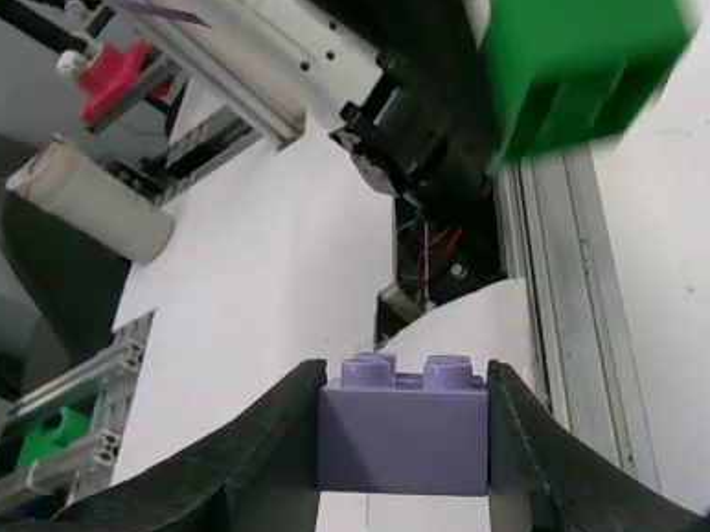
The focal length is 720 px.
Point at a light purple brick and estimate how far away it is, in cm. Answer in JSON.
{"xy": [403, 433], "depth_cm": 13.1}
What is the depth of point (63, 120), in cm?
274.5
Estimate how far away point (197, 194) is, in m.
1.010
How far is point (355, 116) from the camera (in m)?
0.511
